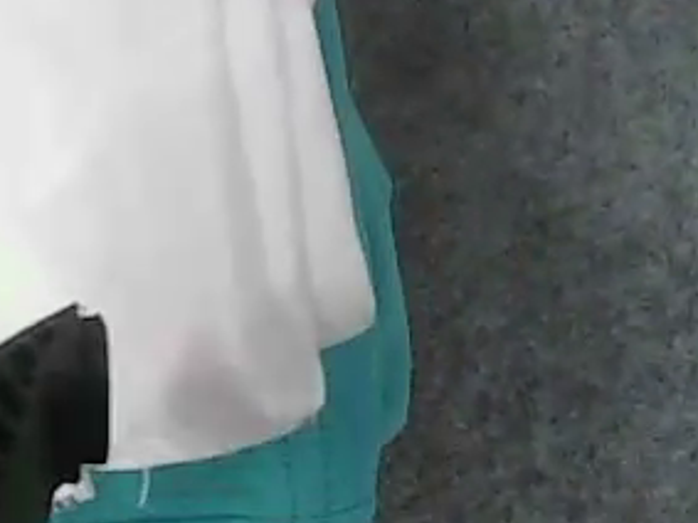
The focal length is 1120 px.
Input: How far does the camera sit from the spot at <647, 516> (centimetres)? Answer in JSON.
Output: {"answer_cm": 31.0}
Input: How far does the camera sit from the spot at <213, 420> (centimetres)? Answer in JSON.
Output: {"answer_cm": 18.3}
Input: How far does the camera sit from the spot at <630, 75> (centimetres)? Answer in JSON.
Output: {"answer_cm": 31.0}
